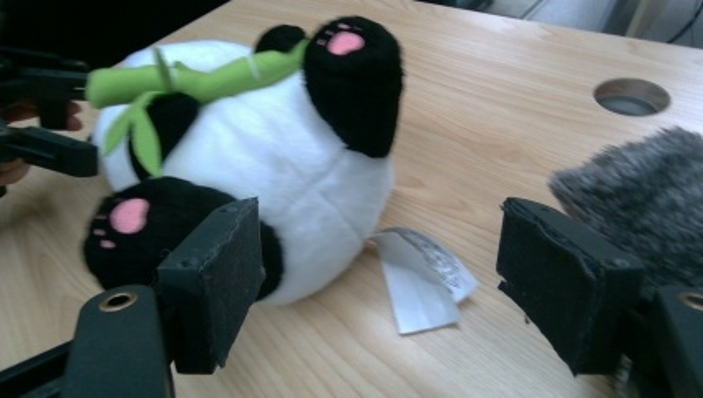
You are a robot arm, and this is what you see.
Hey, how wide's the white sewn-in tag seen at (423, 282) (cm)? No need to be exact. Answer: 5 cm
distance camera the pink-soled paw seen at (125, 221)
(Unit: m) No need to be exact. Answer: 0.13 m
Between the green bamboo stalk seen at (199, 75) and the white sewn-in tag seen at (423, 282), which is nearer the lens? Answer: the green bamboo stalk
